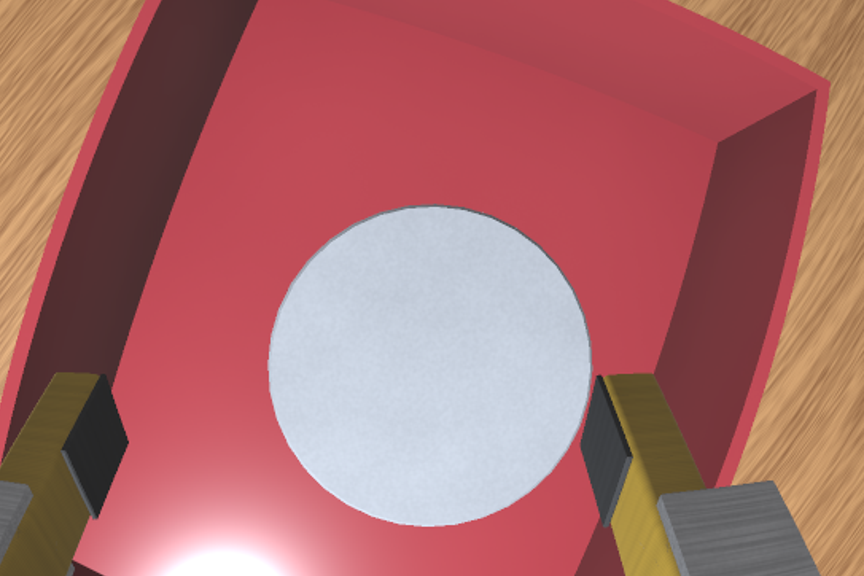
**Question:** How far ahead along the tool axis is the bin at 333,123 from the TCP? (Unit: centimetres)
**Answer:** About 9.1 centimetres along the axis.

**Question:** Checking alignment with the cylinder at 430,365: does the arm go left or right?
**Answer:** Should be right.

